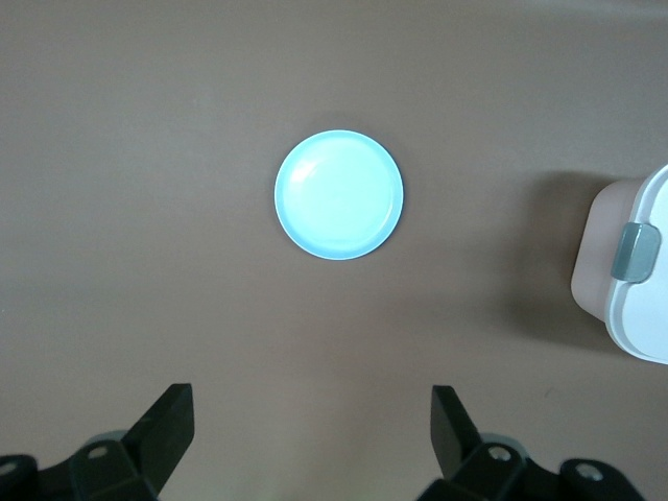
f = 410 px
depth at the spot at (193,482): 67.7 centimeters
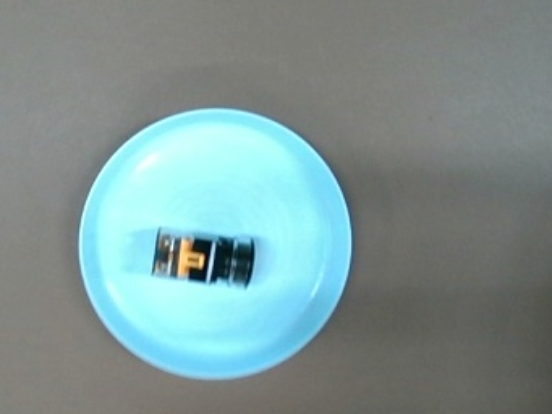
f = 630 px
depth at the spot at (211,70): 43.3 centimeters
